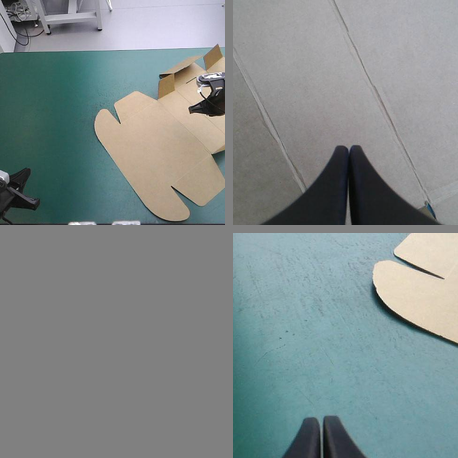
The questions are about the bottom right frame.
1. Advance the TCP 40 cm along its approach direction: would it remain short of the box located at [451, 293]? (yes/no)
No.
2. On which side, left or right, of the fingers is the box located at [451, 293]? Use a full sentence.
Aligning the TCP with the box located at [451, 293] requires a shift to the right.
